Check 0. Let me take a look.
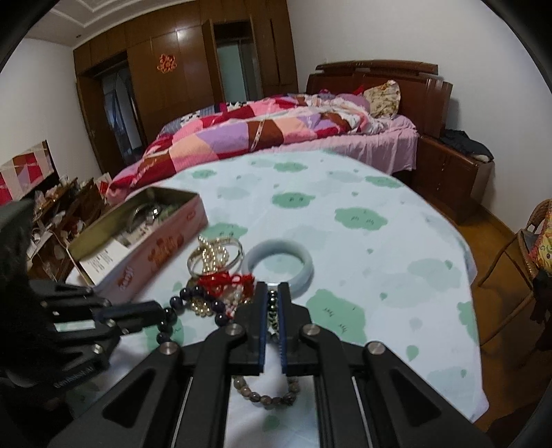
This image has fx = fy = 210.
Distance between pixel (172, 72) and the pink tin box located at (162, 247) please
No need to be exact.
~3425 mm
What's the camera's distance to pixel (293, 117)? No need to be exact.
~1103 mm
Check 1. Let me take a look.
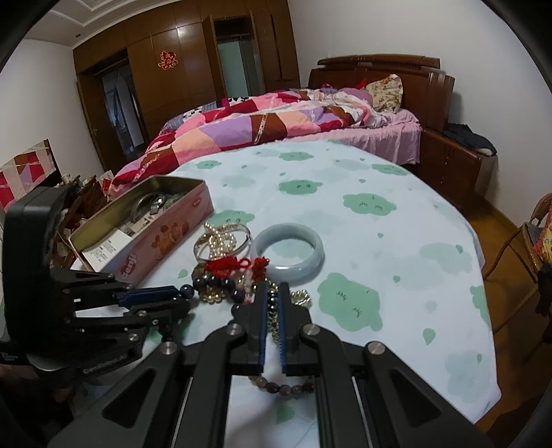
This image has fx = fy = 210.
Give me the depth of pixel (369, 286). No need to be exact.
~166 mm
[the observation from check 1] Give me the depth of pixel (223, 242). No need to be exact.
~241 mm
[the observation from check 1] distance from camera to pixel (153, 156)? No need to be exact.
~893 mm
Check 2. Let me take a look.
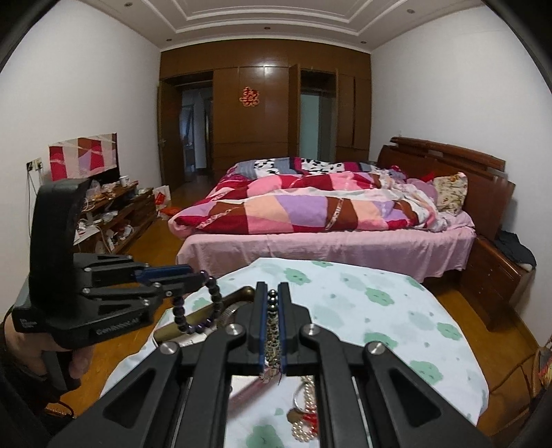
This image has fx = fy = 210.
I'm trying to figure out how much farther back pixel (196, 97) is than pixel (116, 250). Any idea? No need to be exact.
~2158 mm
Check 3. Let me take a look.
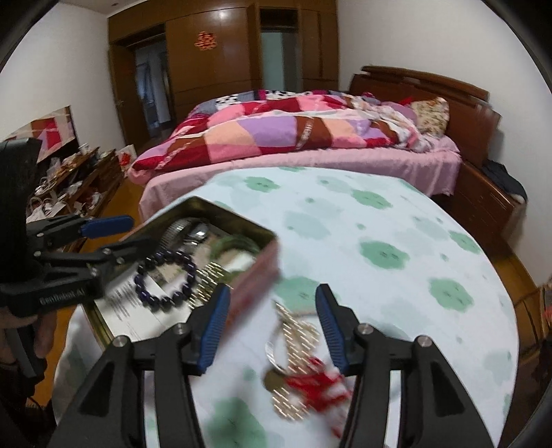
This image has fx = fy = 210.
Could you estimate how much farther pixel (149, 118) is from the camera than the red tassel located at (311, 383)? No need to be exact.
~3181 mm
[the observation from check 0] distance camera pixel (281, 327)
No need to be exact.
~83 mm
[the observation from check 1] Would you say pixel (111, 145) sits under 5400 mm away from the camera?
Yep
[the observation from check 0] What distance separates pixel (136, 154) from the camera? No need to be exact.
~3592 mm
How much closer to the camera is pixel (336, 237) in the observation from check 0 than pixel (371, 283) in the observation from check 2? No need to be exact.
194 mm
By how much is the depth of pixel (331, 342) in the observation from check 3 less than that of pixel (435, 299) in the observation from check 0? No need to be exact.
63 mm
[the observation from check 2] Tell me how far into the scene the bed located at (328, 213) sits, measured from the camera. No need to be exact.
~1021 mm
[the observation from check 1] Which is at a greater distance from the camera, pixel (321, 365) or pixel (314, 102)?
Pixel (314, 102)
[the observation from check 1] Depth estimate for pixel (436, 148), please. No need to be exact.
~1026 mm
